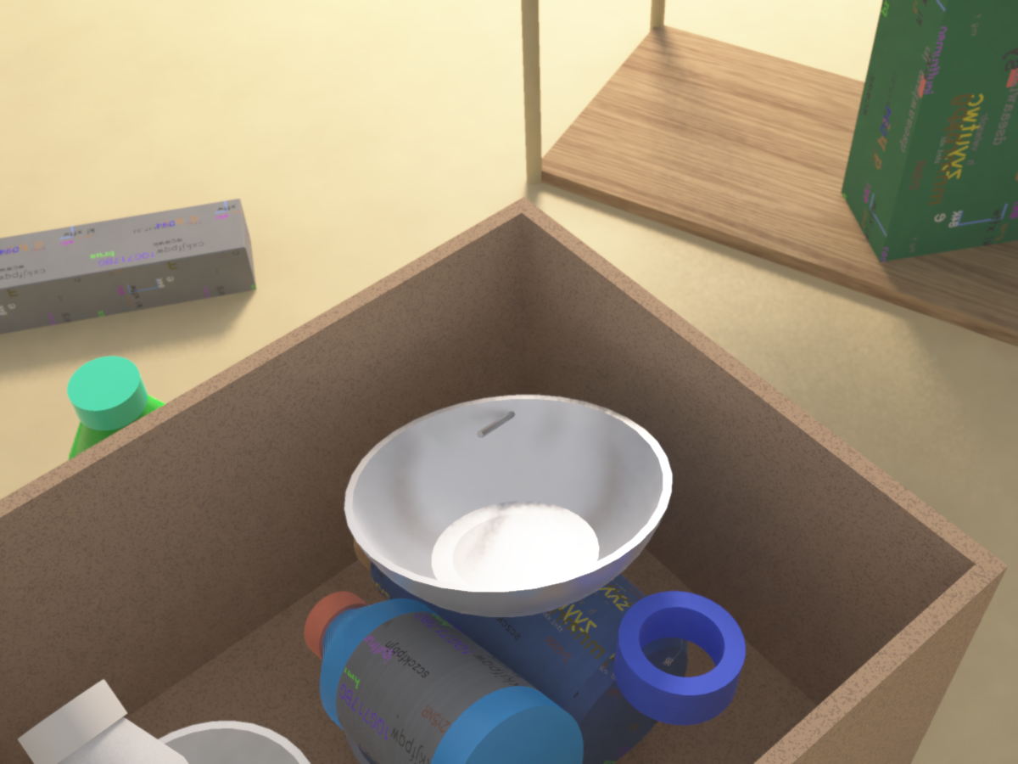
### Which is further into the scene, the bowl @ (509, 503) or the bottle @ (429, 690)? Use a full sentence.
Comparing the bottle @ (429, 690) and the bowl @ (509, 503), the more distant object is the bowl.

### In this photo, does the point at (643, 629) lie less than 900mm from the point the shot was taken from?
Yes.

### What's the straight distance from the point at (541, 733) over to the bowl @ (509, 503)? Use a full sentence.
The point at (541, 733) and the bowl @ (509, 503) are 118mm apart.

